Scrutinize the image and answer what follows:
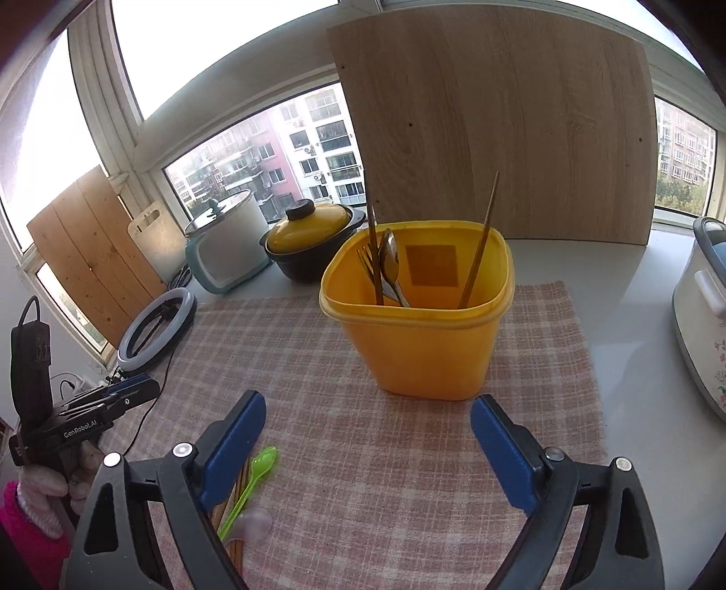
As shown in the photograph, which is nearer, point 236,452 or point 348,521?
point 236,452

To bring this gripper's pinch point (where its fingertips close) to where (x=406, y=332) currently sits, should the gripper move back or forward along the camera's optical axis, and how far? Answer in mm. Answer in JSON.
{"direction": "forward", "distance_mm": 57}

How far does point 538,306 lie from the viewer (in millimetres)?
314

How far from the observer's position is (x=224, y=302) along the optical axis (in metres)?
0.515

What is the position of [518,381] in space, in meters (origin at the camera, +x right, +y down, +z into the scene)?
(0.163, 0.069, 0.259)

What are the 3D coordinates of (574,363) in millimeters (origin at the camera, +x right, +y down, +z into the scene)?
(235, 54, 246)

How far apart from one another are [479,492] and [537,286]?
27.9cm

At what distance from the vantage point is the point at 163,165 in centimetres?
54.1

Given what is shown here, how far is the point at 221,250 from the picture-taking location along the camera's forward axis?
0.480m

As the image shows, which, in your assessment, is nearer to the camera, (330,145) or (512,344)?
(512,344)

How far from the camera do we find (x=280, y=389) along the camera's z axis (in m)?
0.335

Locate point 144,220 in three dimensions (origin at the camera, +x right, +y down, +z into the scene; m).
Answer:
(-0.622, -0.267, 0.567)

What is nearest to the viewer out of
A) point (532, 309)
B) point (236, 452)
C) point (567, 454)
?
point (236, 452)

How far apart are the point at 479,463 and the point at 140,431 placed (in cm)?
51.1

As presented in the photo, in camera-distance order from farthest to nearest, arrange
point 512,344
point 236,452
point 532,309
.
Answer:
point 532,309, point 512,344, point 236,452

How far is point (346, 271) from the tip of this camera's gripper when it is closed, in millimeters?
141

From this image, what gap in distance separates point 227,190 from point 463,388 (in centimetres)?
72.7

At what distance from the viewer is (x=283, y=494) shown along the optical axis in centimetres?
23.7

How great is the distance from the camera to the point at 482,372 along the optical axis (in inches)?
9.01

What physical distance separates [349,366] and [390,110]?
14.93 inches

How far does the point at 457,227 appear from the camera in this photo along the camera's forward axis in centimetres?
23.3

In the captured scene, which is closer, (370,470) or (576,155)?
(370,470)

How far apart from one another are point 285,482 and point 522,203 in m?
0.513

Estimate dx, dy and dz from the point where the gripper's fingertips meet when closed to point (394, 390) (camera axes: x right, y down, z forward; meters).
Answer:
(0.030, 0.041, 0.154)

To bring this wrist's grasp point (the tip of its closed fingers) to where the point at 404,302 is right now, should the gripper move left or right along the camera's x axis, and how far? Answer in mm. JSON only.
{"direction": "right", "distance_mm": 36}

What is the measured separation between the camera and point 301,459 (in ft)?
0.864

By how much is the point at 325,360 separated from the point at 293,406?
0.236ft
